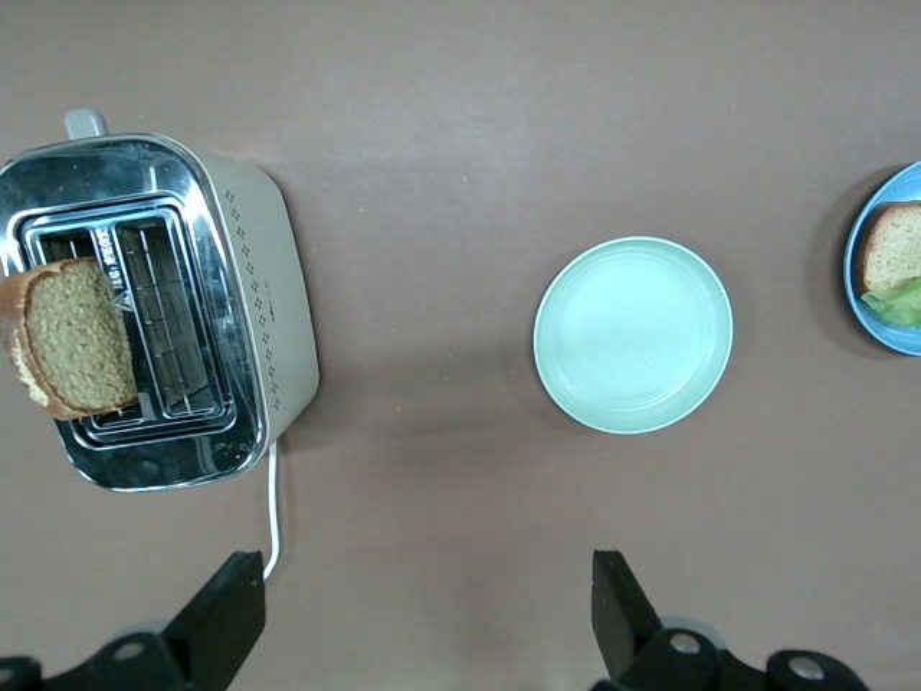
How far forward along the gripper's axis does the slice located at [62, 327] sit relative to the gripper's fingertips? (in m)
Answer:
0.201 meters.
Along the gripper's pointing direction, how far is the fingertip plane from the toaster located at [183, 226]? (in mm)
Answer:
216 millimeters.
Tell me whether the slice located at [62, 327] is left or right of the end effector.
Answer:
Left.
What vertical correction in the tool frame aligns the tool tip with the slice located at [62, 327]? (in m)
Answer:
Up by 0.061 meters.
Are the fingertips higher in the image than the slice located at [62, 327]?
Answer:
No.
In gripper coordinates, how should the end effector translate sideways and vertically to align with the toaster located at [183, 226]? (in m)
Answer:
Left by 0.177 meters; up by 0.127 meters.
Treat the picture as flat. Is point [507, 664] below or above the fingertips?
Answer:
Below.
